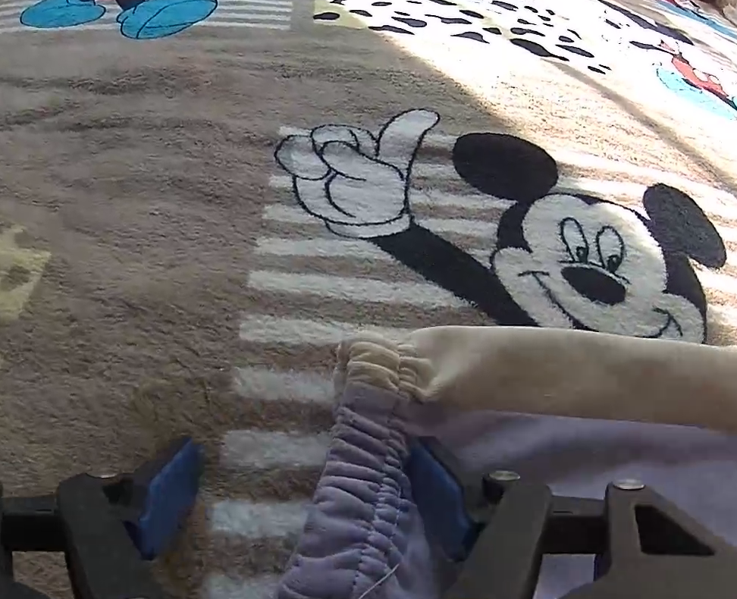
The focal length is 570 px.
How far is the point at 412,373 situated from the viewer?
0.157 meters

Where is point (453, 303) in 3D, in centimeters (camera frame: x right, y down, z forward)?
(3.2, 0.1, 21.1)

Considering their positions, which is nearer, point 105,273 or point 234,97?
point 105,273

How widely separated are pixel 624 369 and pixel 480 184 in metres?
0.132

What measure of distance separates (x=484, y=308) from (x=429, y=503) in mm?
106

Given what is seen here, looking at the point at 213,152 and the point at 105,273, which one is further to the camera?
the point at 213,152

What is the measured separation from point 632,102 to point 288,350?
362 millimetres

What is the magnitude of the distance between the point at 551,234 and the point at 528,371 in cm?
10.9

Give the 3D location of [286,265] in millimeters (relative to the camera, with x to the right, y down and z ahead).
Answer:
(-31, -13, 211)

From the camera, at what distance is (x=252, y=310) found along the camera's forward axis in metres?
0.192

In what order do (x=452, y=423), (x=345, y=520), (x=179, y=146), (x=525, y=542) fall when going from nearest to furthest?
1. (x=525, y=542)
2. (x=345, y=520)
3. (x=452, y=423)
4. (x=179, y=146)

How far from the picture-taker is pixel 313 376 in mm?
177

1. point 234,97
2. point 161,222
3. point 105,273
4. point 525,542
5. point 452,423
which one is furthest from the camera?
point 234,97

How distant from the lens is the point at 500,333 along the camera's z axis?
16.5 cm

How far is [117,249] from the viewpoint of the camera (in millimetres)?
201

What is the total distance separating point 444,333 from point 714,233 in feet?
0.710

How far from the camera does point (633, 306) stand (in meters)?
0.227

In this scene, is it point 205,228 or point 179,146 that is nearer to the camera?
point 205,228

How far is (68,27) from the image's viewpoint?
0.360m

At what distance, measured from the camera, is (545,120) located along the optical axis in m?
0.333

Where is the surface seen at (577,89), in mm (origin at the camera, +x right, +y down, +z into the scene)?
(159, -157, 385)

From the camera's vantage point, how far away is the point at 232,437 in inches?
6.15

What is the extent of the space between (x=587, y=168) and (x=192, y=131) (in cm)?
21.5
